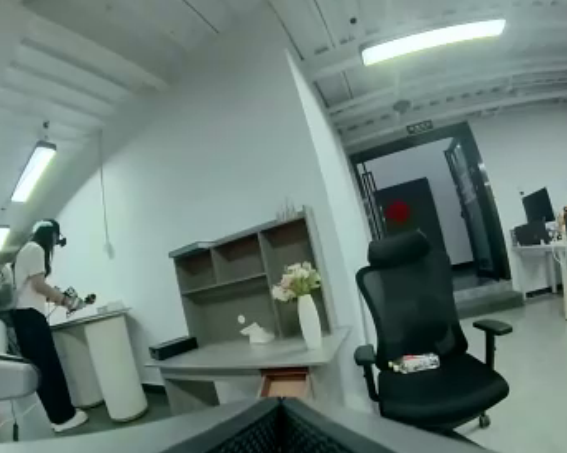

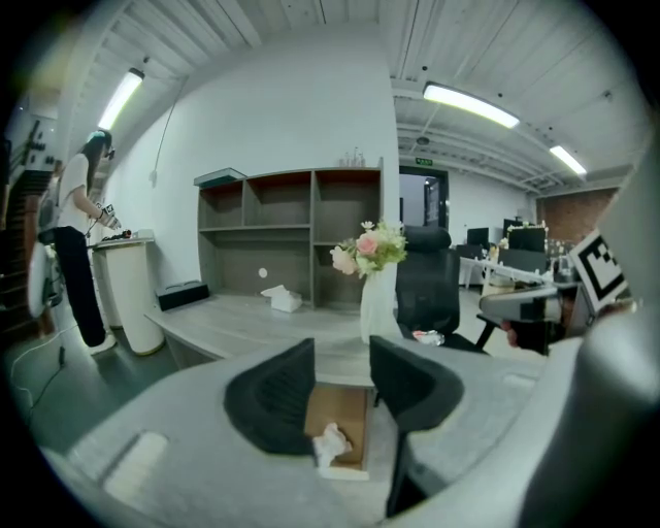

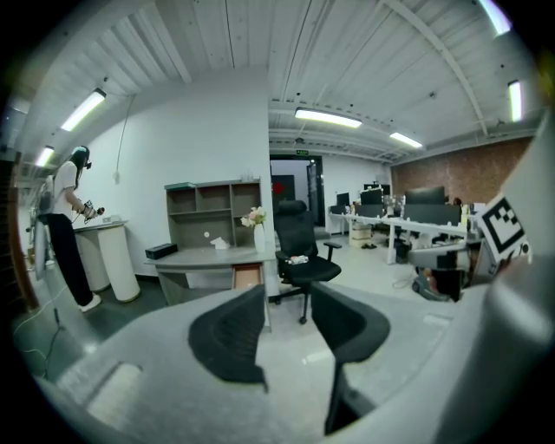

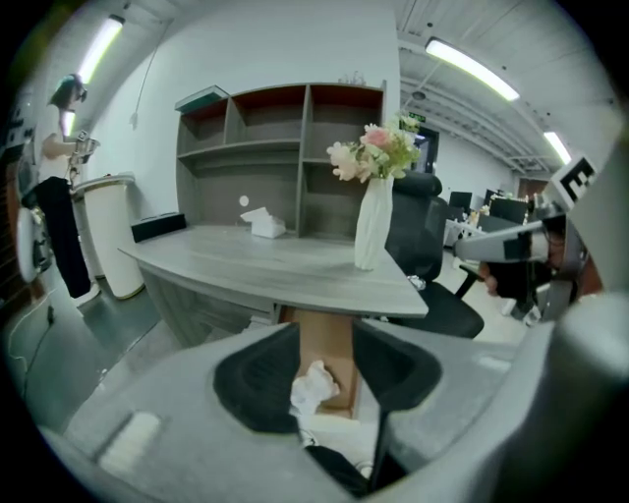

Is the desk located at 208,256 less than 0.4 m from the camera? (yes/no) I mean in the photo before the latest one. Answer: no
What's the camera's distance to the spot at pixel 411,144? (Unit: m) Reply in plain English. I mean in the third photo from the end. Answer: Roughly 2.20 m.
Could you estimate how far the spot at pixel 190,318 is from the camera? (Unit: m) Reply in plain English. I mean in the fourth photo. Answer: I'd estimate 0.62 m.
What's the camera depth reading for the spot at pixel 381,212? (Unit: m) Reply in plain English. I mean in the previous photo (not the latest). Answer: 1.98 m, roughly.
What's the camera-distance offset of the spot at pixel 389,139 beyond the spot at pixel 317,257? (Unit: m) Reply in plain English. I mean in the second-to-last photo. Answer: Just about 1.15 m.
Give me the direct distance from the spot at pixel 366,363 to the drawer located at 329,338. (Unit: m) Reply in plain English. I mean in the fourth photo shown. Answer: About 0.27 m, straight-line.
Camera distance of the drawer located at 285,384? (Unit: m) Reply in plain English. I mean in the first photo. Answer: 0.82 m or so.
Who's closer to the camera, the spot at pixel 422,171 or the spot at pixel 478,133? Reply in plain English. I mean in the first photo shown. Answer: The spot at pixel 478,133, by the look of it.
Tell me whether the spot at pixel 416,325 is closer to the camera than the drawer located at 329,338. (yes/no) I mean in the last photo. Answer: no
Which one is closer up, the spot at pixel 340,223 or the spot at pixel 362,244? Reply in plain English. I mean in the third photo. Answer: The nearer one is the spot at pixel 362,244.
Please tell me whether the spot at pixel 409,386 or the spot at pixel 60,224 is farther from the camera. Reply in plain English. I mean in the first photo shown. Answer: The spot at pixel 60,224 is further.
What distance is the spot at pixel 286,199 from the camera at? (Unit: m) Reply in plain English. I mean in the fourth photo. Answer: Looks like 0.61 m.
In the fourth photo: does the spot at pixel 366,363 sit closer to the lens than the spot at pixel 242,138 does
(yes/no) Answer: yes
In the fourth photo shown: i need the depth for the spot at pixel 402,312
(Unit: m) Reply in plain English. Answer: Maybe 0.22 m.
